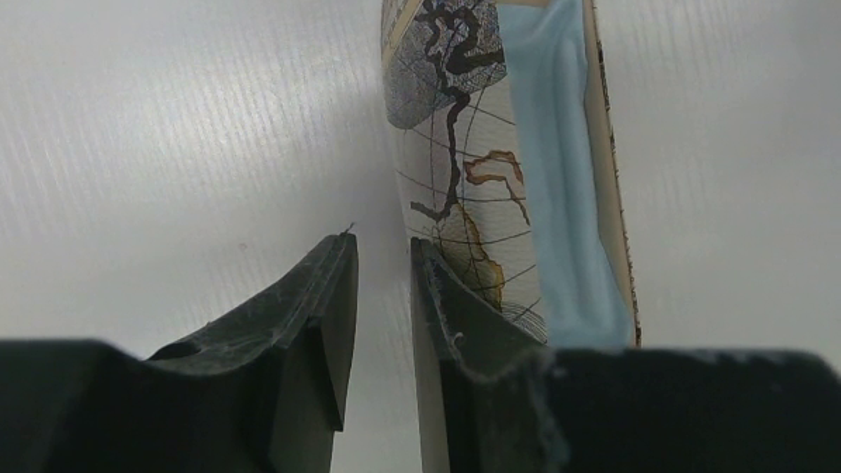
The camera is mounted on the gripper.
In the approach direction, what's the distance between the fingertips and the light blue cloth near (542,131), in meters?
0.046
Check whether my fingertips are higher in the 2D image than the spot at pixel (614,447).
yes
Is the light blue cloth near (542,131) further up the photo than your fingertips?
yes
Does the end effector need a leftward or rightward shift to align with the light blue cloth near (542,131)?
right
